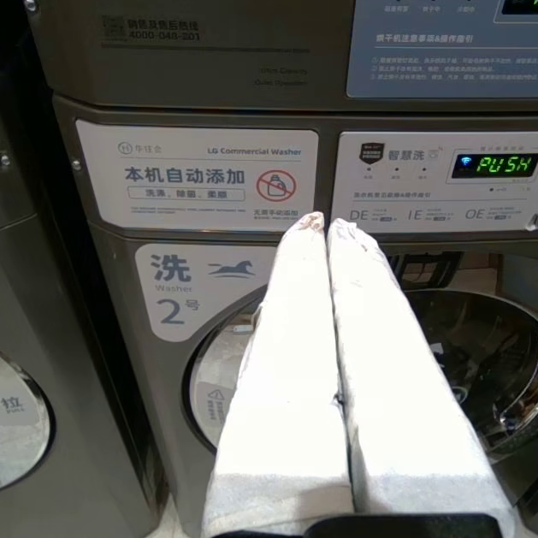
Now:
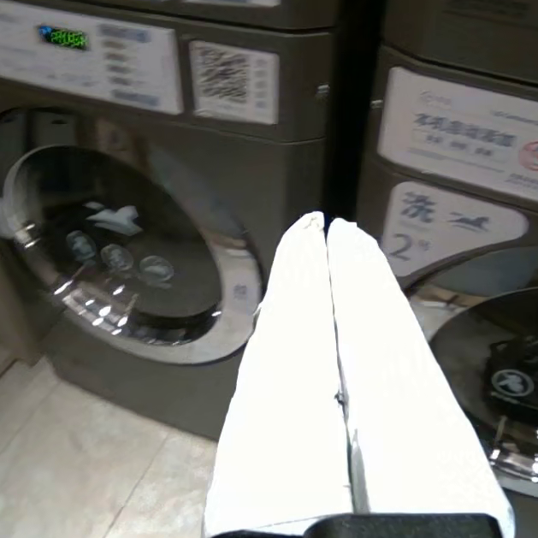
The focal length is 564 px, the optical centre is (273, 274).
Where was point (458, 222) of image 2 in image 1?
[219, 273]
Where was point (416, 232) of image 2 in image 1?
[179, 293]
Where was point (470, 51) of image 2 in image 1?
[155, 88]
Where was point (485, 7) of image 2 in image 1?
[150, 34]
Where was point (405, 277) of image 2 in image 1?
[188, 340]
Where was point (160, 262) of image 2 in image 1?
out of view
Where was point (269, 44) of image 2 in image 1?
out of view
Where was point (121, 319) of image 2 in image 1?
out of view
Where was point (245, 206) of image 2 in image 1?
out of view
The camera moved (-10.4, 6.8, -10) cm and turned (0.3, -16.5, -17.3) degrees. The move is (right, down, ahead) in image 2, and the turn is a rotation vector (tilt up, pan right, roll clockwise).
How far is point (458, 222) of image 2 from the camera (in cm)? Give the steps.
Same point in image 1: (219, 273)
Lens distortion: small
Without the rotation = (219, 273) rotated by (-0.3, 16.5, 17.3) degrees = (383, 284)
Disparity in x = 383 - 458 = -75 px
Pixels from centre = 383 - 273 = 110 px
Depth = (focal length · move right - pixels from centre · move ahead) / disparity = (564 · (-10.4) - 110 · (-10)) / (-75) = (-5865.6 - (-1100)) / (-75) = -4765.6 / (-75) = 63.5 cm
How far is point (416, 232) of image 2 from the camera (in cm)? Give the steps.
Same point in image 1: (179, 293)
Lens distortion: small
Without the rotation = (179, 293) rotated by (-0.3, 16.5, 17.3) degrees = (338, 292)
Disparity in x = 338 - 416 = -78 px
Pixels from centre = 338 - 273 = 65 px
Depth = (focal length · move right - pixels from centre · move ahead) / disparity = (564 · (-10.4) - 65 · (-10)) / (-78) = (-5865.6 - (-650)) / (-78) = -5215.6 / (-78) = 66.9 cm
